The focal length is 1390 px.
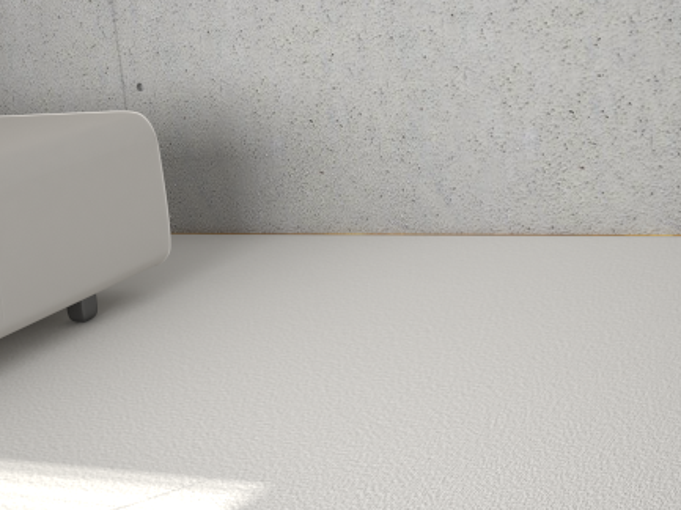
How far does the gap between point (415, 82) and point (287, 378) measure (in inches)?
52.3

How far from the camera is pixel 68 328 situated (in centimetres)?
382

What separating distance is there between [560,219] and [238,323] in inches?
41.0

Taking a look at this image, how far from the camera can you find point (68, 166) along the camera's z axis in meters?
3.62

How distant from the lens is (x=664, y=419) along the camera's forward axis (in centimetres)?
266

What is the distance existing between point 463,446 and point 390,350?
2.07ft

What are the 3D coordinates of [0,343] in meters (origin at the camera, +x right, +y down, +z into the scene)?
(-0.87, 0.22, 3.75)

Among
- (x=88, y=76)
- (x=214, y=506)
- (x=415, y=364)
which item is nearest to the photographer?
(x=214, y=506)

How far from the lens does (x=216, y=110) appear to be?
458cm

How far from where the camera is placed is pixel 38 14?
4828mm

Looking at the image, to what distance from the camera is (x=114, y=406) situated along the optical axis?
316cm

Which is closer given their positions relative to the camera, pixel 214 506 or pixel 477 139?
pixel 214 506

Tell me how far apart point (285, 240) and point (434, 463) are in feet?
6.37

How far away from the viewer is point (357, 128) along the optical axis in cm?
434

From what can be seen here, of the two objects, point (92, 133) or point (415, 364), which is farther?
point (92, 133)

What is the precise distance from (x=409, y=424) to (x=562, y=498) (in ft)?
1.60

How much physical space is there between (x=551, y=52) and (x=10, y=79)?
80.0 inches

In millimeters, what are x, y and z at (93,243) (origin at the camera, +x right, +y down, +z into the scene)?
(-638, -37, 3715)

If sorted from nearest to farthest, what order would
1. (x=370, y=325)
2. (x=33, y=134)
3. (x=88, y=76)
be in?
1. (x=370, y=325)
2. (x=33, y=134)
3. (x=88, y=76)

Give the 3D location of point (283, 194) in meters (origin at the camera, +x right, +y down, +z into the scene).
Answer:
(-0.18, -0.20, 4.54)

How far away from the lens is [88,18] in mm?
4728

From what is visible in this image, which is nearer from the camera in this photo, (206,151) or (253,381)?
(253,381)

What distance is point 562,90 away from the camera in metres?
3.98
